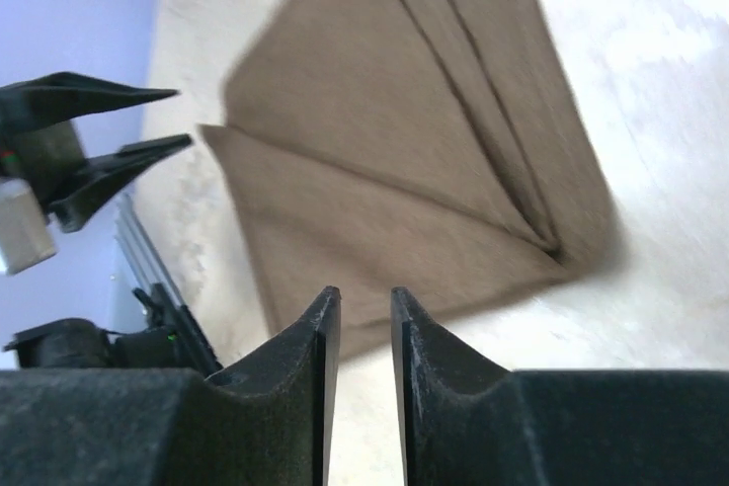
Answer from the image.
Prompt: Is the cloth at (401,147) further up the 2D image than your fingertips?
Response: Yes.

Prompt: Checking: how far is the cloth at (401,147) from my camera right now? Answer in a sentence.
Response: The cloth at (401,147) has a depth from the camera of 247 mm.

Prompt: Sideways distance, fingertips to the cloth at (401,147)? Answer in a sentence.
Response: The side-to-side move that centers the gripper on the cloth at (401,147) is 19 mm right.

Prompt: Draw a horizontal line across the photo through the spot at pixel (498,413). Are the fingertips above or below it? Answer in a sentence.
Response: In the photo, the fingertips are above the spot at pixel (498,413).

